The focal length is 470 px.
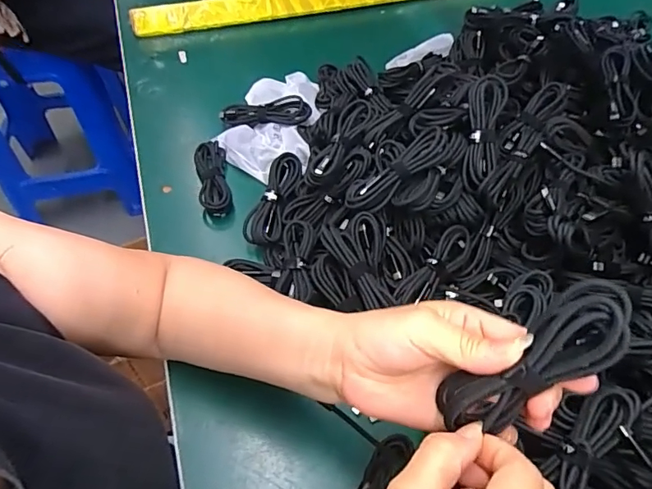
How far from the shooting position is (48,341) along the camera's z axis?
10.69 inches

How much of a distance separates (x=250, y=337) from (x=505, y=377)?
17.5 centimetres

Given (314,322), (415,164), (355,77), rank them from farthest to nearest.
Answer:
(355,77)
(415,164)
(314,322)

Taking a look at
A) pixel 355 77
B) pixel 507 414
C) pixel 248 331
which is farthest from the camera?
pixel 355 77

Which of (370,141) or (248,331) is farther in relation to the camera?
(370,141)

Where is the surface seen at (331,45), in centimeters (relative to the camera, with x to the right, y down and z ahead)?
(0.9, -34.3, 80.9)

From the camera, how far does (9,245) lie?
271 mm

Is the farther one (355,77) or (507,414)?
(355,77)

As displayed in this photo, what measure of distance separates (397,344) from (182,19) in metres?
0.681

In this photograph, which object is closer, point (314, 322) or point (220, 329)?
point (314, 322)

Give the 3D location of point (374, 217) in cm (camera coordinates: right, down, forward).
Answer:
(4.7, -2.6, 44.8)

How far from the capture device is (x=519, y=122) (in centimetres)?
51.6

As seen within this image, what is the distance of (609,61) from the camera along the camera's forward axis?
1.799 feet

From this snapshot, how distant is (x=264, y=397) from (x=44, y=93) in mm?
1398

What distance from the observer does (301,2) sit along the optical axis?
0.773m

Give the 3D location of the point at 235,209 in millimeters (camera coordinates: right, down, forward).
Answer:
(-105, -40, 544)

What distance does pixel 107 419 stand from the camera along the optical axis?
0.953 ft

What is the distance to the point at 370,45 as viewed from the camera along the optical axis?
831 millimetres

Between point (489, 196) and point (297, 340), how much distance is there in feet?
0.828

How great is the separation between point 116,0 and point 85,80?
0.423 m

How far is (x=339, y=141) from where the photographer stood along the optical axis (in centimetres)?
49.0

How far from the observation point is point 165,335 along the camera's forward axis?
373mm

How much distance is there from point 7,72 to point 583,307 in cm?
127.1
